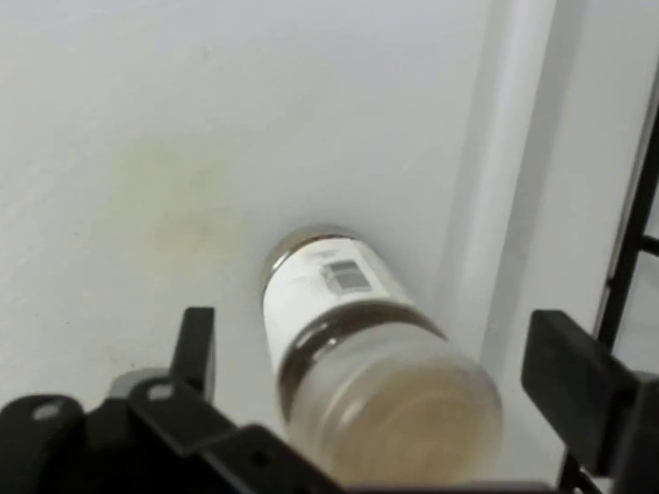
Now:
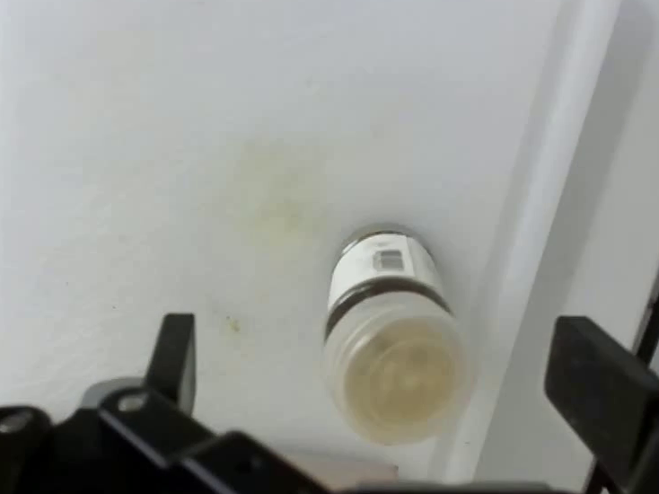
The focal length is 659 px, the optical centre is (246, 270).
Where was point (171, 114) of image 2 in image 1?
[26, 110]
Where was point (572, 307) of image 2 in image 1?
[529, 295]
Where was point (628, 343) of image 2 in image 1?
[590, 328]
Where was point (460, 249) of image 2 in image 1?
[410, 246]
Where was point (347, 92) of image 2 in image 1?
[254, 63]
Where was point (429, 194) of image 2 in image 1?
[368, 183]
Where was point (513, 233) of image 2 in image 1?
[469, 220]
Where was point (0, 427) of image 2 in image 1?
on the gripper
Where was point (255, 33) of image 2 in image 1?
out of view
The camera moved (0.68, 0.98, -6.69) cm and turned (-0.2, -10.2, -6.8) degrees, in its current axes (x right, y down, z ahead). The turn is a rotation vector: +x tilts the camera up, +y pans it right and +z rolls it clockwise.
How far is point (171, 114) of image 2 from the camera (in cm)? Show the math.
Same point in image 1: (26, 110)
Lens distortion: small
Corrected for the turn = (26, 110) rotated by (0.2, 10.2, 6.8) degrees = (169, 97)
Parallax in y = 97 − 114 = -17 px
Pixels from centre = 97 − 270 = -173 px
Depth = (focal length × move down − pixels from centre × move ahead) ÷ parallax = (659 × 0.98 − (-173) × (-6.69)) ÷ (-17) = (645.82 − 1157.37) ÷ (-17) = -511.55 ÷ (-17) = 30.1 cm
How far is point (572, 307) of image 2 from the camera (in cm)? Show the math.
Same point in image 1: (529, 295)
Lens distortion: small
Corrected for the turn = (529, 295) rotated by (0.2, 10.2, 6.8) degrees = (675, 339)
Parallax in x = 675 − 572 = 103 px
Pixels from centre = 675 − 246 = 429 px
Depth = (focal length × move right − pixels from centre × move ahead) ÷ parallax = (659 × 0.68 − 429 × (-6.69)) ÷ 103 = (448.12 − (-2870.01)) ÷ 103 = 3318.13 ÷ 103 = 32.2 cm
